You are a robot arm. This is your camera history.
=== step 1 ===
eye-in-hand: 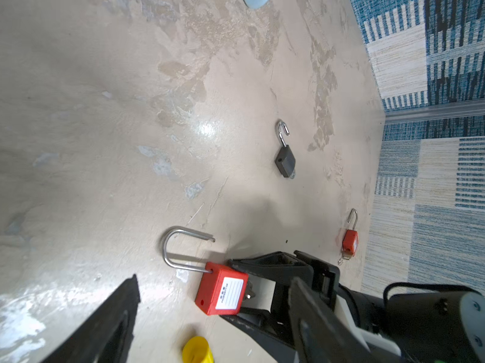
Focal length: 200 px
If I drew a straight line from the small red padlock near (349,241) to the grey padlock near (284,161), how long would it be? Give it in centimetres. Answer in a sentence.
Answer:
The estimated distance from the grey padlock near (284,161) to the small red padlock near (349,241) is 35.8 centimetres.
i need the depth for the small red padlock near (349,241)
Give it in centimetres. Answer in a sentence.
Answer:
The camera is separated from the small red padlock near (349,241) by 52.9 centimetres.
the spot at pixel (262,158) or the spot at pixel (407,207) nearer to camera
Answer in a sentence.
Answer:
Comparing the spot at pixel (262,158) with the spot at pixel (407,207), the nearer to the camera is the spot at pixel (262,158).
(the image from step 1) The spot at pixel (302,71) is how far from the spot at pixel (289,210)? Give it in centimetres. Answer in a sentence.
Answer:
The distance from the spot at pixel (289,210) to the spot at pixel (302,71) is 19.8 centimetres.
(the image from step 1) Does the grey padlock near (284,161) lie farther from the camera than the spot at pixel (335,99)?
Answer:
No.
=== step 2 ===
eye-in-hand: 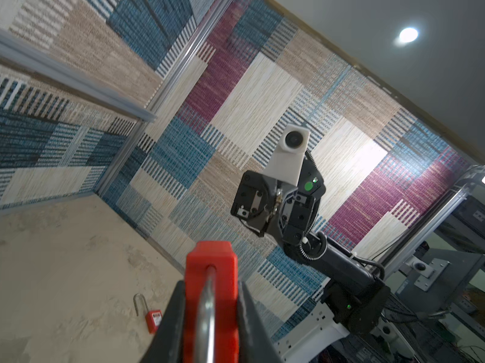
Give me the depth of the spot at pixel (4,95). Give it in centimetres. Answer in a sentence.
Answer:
The picture puts the spot at pixel (4,95) at a depth of 32.3 centimetres.
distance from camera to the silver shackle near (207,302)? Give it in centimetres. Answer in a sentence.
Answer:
The silver shackle near (207,302) is at a depth of 7.3 centimetres.
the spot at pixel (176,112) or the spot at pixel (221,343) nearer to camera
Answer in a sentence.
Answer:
Between the spot at pixel (176,112) and the spot at pixel (221,343), the one more in the foreground is the spot at pixel (221,343).
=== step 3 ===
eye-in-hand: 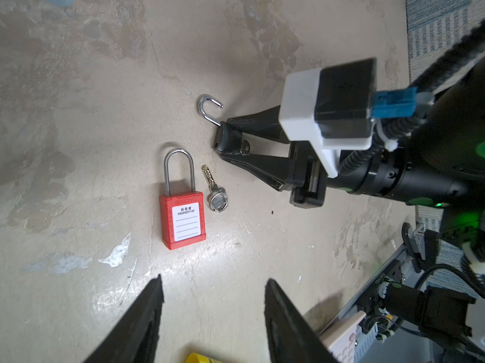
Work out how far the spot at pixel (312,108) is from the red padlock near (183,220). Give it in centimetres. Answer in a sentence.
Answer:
From the spot at pixel (312,108) to the red padlock near (183,220) it is 13.6 centimetres.
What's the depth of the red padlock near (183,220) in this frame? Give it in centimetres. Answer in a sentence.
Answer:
The camera depth at the red padlock near (183,220) is 18.4 centimetres.
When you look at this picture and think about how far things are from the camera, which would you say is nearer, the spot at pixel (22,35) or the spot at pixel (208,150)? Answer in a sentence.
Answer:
Between the spot at pixel (208,150) and the spot at pixel (22,35), the nearer to the camera turns out to be the spot at pixel (22,35).
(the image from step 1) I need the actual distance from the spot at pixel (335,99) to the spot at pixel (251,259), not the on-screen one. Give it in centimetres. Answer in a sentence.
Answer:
The vector from the spot at pixel (335,99) to the spot at pixel (251,259) has a length of 35.4 centimetres.
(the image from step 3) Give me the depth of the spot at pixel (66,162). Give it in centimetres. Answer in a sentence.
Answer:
The picture puts the spot at pixel (66,162) at a depth of 14.1 centimetres.
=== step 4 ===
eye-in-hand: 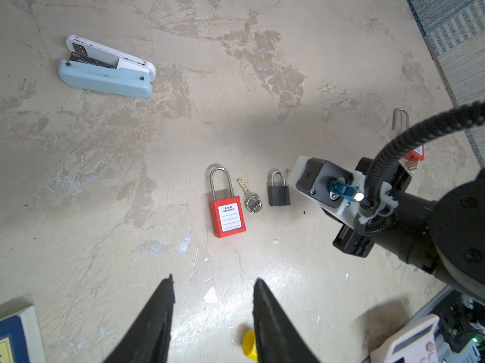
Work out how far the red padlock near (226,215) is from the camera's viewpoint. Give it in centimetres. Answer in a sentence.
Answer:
Relative to the camera, the red padlock near (226,215) sits at a depth of 26.4 centimetres.
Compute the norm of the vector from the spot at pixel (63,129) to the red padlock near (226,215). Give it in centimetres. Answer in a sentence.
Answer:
Going straight from the spot at pixel (63,129) to the red padlock near (226,215) covers 22.1 centimetres.
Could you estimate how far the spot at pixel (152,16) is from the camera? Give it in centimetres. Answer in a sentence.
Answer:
In camera coordinates, the spot at pixel (152,16) has a depth of 28.6 centimetres.
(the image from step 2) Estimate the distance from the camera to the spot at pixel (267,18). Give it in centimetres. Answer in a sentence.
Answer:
In camera coordinates, the spot at pixel (267,18) has a depth of 74.3 centimetres.
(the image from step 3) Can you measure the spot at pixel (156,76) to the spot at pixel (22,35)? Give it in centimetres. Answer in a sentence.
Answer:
distance from the spot at pixel (156,76) to the spot at pixel (22,35) is roughly 9.6 centimetres
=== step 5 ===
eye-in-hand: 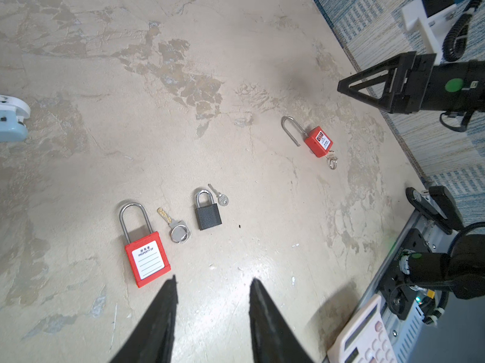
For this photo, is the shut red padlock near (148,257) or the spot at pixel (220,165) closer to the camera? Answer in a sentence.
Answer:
The shut red padlock near (148,257) and the spot at pixel (220,165) differ in depth, and the closer of them is the shut red padlock near (148,257).
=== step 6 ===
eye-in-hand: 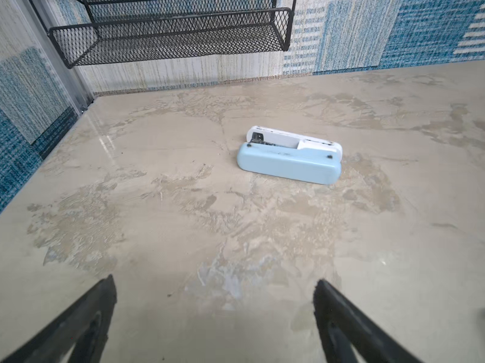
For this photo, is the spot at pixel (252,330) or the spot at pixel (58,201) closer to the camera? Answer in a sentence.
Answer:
Comparing the spot at pixel (252,330) with the spot at pixel (58,201), the nearer to the camera is the spot at pixel (252,330).
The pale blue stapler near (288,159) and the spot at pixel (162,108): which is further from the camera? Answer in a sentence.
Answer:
Out of the pale blue stapler near (288,159) and the spot at pixel (162,108), the one further from the camera is the spot at pixel (162,108).
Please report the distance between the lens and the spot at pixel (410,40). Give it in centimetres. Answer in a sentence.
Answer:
From the lens, the spot at pixel (410,40) is about 44.0 centimetres away.
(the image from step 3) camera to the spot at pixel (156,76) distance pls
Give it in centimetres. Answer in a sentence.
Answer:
Looking through the camera, the spot at pixel (156,76) is about 18.2 centimetres away.
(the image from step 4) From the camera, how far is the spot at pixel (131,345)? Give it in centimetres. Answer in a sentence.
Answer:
The distance from the camera to the spot at pixel (131,345) is 5.7 centimetres.
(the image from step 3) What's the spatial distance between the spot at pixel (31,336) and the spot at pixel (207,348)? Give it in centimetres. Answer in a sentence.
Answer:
Going straight from the spot at pixel (31,336) to the spot at pixel (207,348) covers 16.6 centimetres.
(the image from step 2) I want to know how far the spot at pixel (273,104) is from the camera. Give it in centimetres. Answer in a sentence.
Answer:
The spot at pixel (273,104) lies at roughly 76.6 centimetres from the camera.
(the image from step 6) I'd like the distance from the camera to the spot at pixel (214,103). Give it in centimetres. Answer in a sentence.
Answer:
The range from the camera to the spot at pixel (214,103) is 35.3 centimetres.
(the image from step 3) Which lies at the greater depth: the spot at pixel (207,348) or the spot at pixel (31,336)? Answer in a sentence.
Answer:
Between the spot at pixel (207,348) and the spot at pixel (31,336), the more distant from the lens is the spot at pixel (207,348).
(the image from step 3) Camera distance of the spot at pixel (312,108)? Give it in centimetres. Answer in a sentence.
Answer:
From where the picture was taken, the spot at pixel (312,108) is about 11.4 centimetres away.
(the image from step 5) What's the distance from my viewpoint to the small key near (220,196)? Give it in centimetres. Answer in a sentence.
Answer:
The small key near (220,196) is at a depth of 30.4 centimetres.
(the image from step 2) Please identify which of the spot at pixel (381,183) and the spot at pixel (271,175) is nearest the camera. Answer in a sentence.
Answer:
Between the spot at pixel (271,175) and the spot at pixel (381,183), the nearer to the camera turns out to be the spot at pixel (271,175).
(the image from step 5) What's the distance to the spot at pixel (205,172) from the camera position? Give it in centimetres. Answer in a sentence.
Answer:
The spot at pixel (205,172) appears at a camera distance of 30.2 centimetres.
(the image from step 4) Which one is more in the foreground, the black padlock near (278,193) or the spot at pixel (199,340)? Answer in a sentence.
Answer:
Measured from the camera, the closer of the black padlock near (278,193) and the spot at pixel (199,340) is the spot at pixel (199,340).
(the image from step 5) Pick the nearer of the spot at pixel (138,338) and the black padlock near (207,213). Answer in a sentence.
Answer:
In the comparison between the spot at pixel (138,338) and the black padlock near (207,213), the closer to the camera is the spot at pixel (138,338).
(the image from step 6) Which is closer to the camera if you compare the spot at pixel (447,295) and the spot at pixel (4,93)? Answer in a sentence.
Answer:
Of the spot at pixel (447,295) and the spot at pixel (4,93), nearest the camera position is the spot at pixel (447,295).
